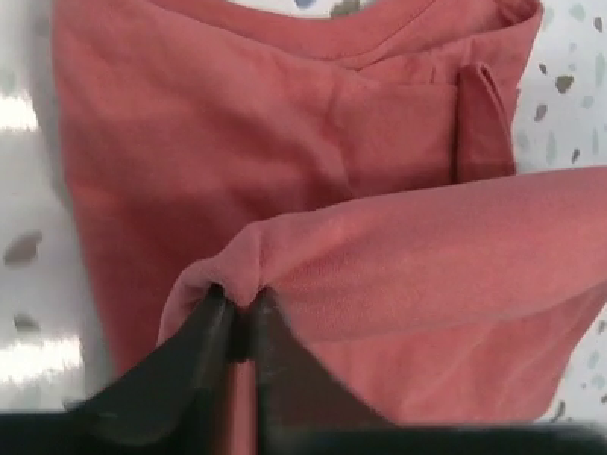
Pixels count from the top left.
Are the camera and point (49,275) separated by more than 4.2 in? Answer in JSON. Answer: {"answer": true}
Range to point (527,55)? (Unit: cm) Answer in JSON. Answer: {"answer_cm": 30.7}
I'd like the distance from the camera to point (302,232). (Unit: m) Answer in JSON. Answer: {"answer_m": 0.162}
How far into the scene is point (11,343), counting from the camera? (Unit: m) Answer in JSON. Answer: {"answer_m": 0.196}
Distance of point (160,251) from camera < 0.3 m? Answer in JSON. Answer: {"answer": true}
